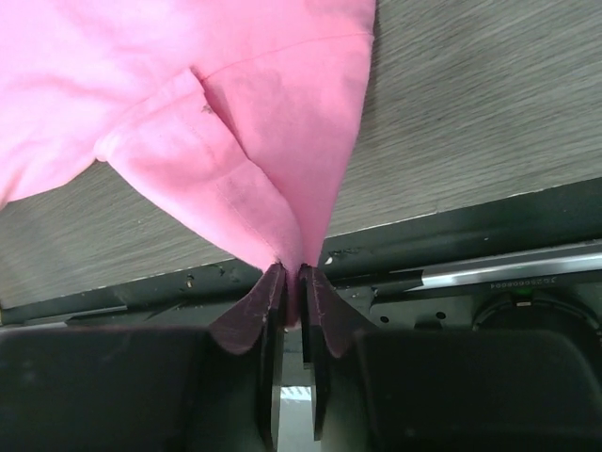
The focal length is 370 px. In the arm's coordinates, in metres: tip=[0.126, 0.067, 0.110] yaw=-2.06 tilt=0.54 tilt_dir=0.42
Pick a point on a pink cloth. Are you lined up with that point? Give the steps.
Pink cloth: at (222, 105)
Going straight down, the gripper lands at: (300, 263)
Gap right in the image: about -0.094 m
Gap up in the image: about 0.035 m
Image right, in the arm's axes = (cos(yaw), sin(yaw)) = (cos(-2.06), sin(-2.06)) = (-0.470, -0.883)
Image up, in the arm's axes = (-sin(yaw), cos(yaw)) = (0.883, -0.470)
Move = gap right * image right + gap up * image up = -0.094 * (-0.470, -0.883) + 0.035 * (0.883, -0.470) = (0.075, 0.067) m
Goal = tip + move = (0.126, 0.067) + (0.075, 0.067) = (0.201, 0.134) m
Distance to move = sqrt(0.075^2 + 0.067^2) = 0.101 m
Lined up (within 0.02 m)? 0.101 >= 0.02, so no
